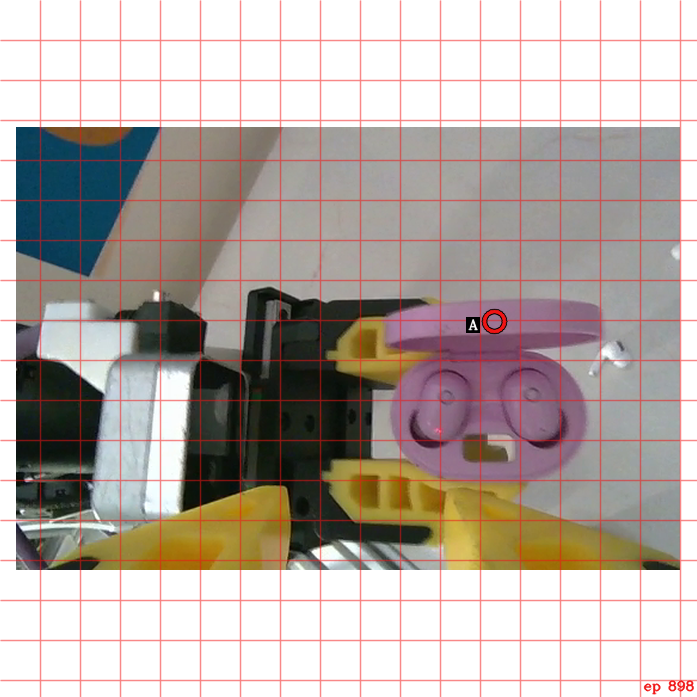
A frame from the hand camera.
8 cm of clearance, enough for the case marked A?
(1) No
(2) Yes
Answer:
2
